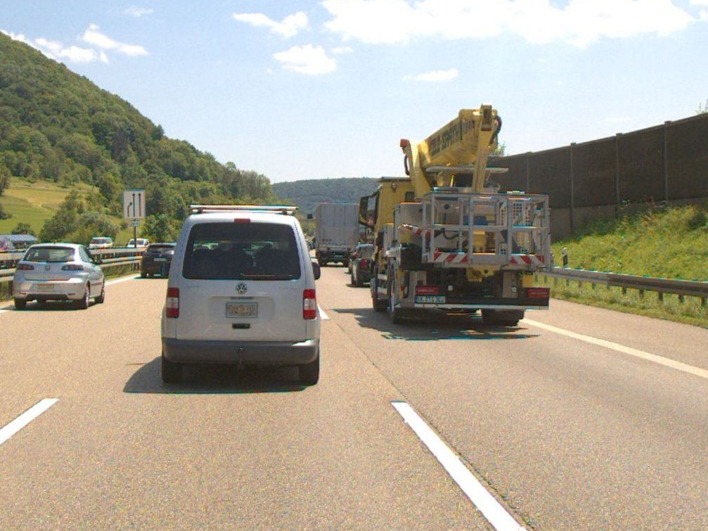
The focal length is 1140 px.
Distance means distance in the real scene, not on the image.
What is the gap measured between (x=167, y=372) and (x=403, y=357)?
4.35m

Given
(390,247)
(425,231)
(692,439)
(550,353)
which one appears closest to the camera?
(692,439)

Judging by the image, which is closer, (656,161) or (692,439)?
(692,439)

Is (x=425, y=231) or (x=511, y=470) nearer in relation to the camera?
(x=511, y=470)

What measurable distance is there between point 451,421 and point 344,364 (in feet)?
15.3

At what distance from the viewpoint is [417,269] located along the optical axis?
20.9m

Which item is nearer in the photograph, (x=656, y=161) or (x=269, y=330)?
(x=269, y=330)

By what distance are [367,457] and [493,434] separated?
4.37 ft

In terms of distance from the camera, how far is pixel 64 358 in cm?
1480

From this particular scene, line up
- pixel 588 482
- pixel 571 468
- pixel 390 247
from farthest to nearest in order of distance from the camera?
pixel 390 247 → pixel 571 468 → pixel 588 482

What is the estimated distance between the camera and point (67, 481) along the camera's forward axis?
23.6 ft

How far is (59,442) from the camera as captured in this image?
856 centimetres

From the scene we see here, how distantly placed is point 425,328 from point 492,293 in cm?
134

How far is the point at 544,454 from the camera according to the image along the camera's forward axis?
27.2 ft

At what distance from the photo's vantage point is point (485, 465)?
25.8ft

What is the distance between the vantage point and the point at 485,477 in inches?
296

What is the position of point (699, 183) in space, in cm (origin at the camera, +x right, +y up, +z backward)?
(1217, 276, -4097)

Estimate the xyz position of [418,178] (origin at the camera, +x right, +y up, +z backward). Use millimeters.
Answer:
(1387, 1782, -24691)

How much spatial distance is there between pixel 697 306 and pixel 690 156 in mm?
19074

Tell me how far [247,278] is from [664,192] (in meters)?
35.0

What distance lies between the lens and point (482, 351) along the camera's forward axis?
640 inches

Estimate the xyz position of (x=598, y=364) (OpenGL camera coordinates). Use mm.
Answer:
(3090, -1196, -14644)

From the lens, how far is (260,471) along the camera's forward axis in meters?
7.62
